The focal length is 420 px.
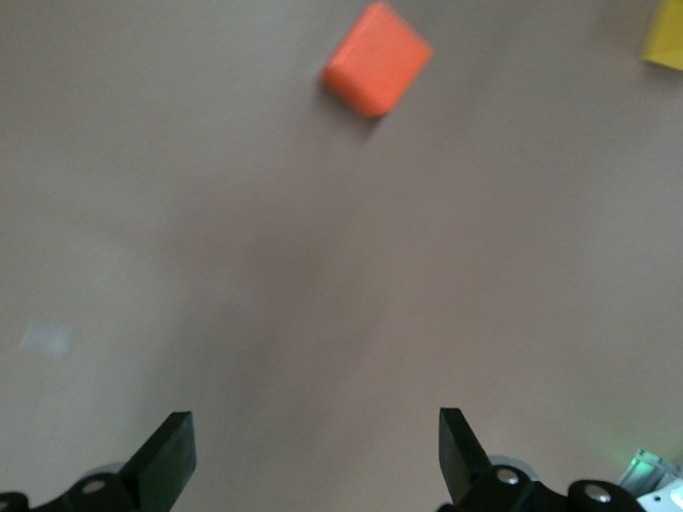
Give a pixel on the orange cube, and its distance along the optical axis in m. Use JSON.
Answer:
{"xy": [378, 73], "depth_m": 0.273}

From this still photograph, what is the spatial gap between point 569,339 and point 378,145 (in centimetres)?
28.8

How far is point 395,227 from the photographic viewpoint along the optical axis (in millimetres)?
351

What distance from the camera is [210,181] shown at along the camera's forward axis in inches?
12.14

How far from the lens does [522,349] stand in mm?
417

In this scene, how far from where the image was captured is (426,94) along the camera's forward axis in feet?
1.071

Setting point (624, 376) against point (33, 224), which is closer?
point (33, 224)

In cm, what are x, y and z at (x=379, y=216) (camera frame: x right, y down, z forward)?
(2.9, -3.7, 34.5)

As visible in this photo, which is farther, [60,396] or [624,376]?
[624,376]

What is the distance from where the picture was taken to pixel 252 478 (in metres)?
0.387

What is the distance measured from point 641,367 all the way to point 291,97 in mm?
472

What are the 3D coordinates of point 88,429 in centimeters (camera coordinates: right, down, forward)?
(-21.2, 14.0, 33.9)

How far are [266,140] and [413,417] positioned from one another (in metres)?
0.295

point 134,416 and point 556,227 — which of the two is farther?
point 556,227

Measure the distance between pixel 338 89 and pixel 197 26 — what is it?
104 millimetres

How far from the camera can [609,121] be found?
0.370 meters

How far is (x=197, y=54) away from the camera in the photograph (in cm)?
28.4

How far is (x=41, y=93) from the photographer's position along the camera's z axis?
27.0 cm
